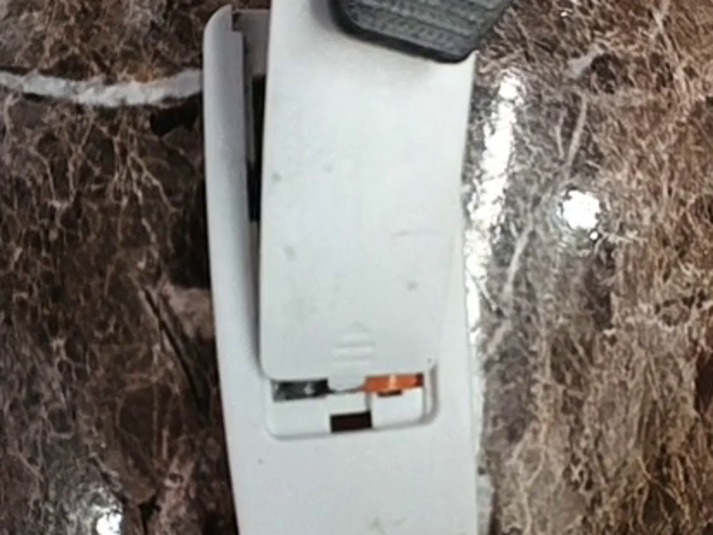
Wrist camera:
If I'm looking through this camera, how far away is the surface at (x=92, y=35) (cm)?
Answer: approx. 9.3 cm
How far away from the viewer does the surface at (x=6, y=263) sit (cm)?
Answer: approx. 9.0 cm
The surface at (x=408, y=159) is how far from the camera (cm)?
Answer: approx. 6.7 cm
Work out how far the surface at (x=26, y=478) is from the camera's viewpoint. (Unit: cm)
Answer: approx. 8.9 cm
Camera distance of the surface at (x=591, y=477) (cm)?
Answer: approx. 10.7 cm
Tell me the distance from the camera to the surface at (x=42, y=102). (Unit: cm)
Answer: approx. 9.1 cm
